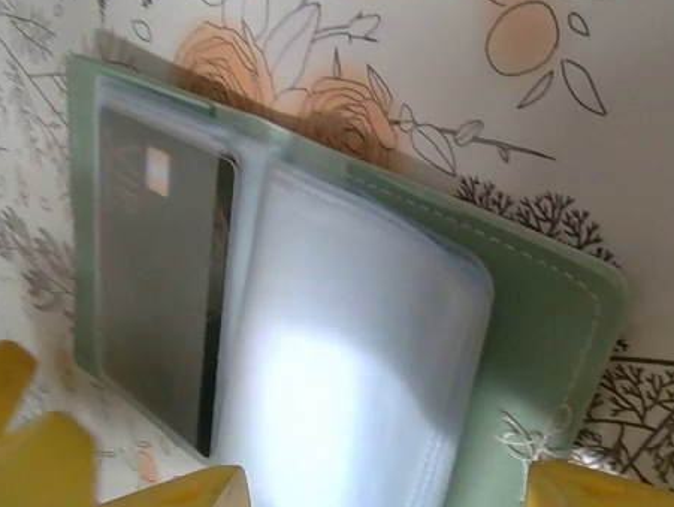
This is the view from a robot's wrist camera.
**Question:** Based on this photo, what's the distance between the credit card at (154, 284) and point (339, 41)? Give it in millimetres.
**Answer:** roughly 90 millimetres

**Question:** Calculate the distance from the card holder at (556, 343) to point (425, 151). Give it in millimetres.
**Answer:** approx 42 millimetres

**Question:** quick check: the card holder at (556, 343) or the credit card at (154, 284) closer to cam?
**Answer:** The card holder, I think.

